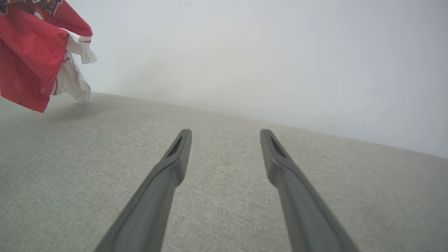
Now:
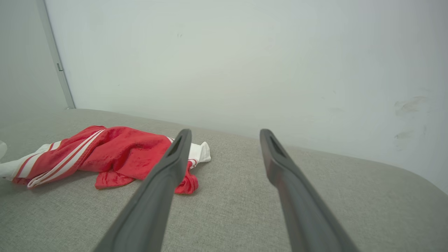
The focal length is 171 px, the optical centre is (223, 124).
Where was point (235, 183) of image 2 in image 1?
[255, 180]
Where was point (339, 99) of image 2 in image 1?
[381, 77]
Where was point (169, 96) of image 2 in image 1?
[179, 77]
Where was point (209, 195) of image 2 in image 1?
[222, 195]
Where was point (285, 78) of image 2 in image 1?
[314, 52]
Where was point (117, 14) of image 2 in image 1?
out of view
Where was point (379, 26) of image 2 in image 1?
out of view
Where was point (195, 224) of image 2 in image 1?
[203, 236]
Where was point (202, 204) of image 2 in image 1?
[212, 208]
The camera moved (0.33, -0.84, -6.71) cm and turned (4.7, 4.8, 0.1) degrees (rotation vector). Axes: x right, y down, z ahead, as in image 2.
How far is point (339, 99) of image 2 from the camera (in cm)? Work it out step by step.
Match in image 1: (381, 77)
Lens distortion: too large to triangulate
Depth by eye ≈ 52.5 cm
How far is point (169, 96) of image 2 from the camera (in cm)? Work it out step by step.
Match in image 1: (179, 77)
Lens distortion: small
Corrected for the turn = (179, 77) rotated by (-4.7, -4.8, -0.1) degrees = (164, 91)
Disparity in x = 164 - 169 = -5 px, too small to triangulate
Depth by eye ≈ 68.9 cm
